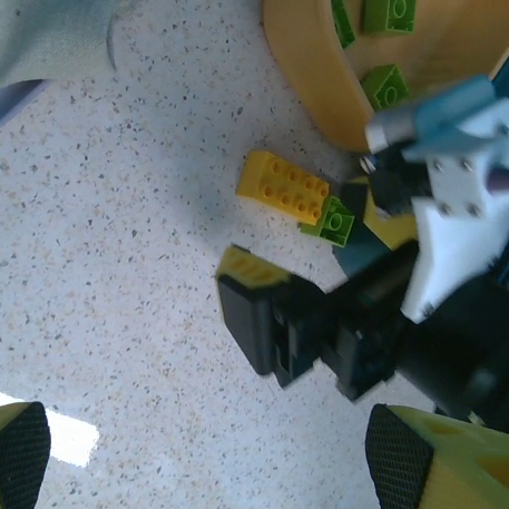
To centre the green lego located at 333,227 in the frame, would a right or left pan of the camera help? right
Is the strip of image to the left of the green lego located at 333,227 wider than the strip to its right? yes
